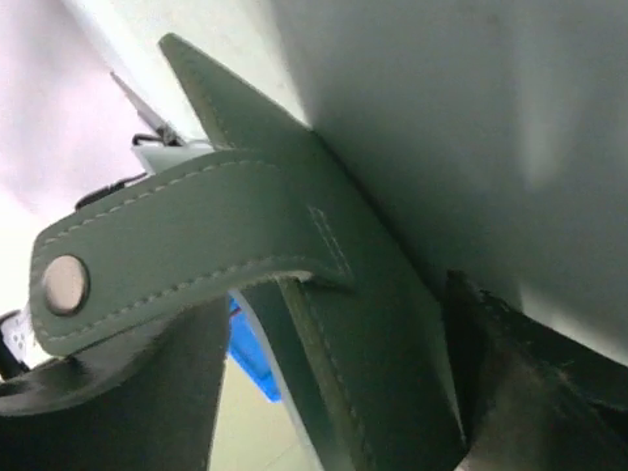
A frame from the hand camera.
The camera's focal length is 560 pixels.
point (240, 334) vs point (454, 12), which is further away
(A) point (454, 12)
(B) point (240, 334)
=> B
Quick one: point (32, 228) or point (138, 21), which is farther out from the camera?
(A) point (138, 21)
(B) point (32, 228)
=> B
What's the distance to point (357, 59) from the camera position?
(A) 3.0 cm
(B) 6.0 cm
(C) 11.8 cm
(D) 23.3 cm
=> C
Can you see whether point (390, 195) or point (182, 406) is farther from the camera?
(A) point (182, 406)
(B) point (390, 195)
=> B
